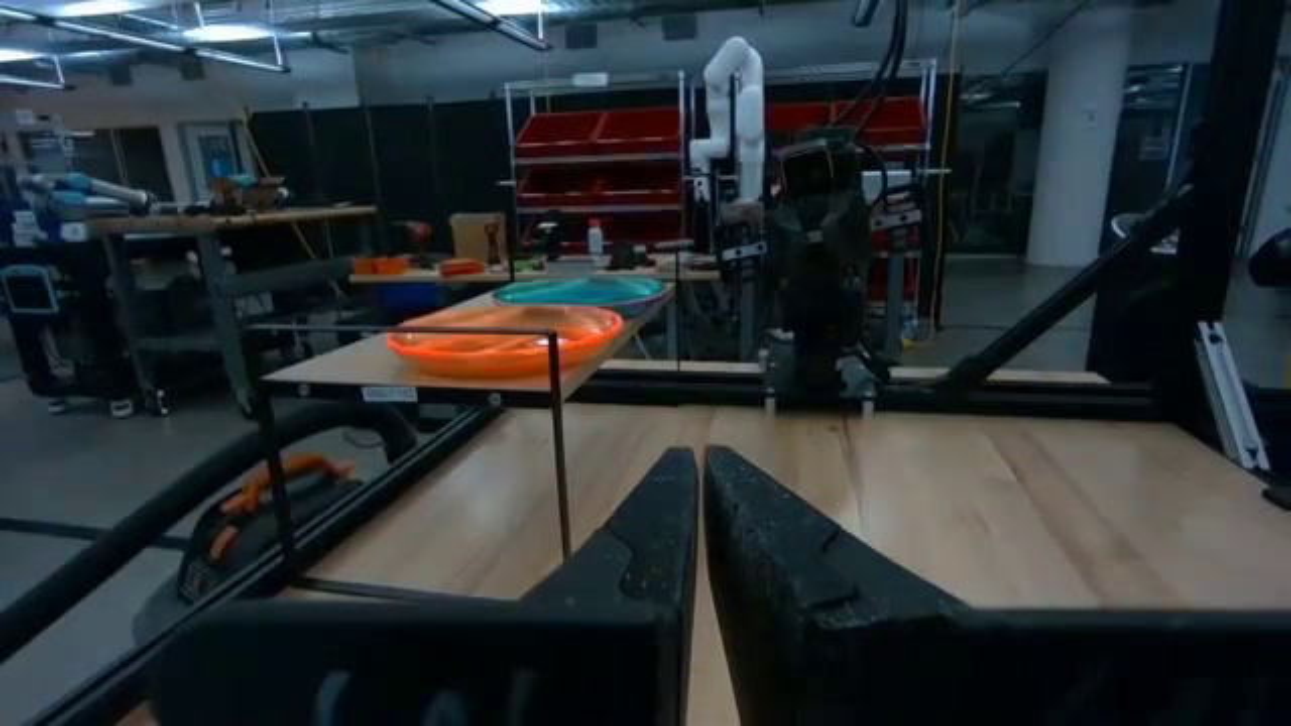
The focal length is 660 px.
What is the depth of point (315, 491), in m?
1.246
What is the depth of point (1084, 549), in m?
0.455
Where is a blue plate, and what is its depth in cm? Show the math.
Pixel: (626, 295)
Opposite edges: (497, 298), (654, 298)
Apparent size = 654 - 497 = 157 px
Real size ~ 13.6 cm
Distance = focal length * real size / apparent size = 660 * 13.6 / 157 = 57.2 cm
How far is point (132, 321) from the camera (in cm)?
341.0
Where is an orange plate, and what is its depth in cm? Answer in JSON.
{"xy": [473, 353], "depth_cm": 37.8}
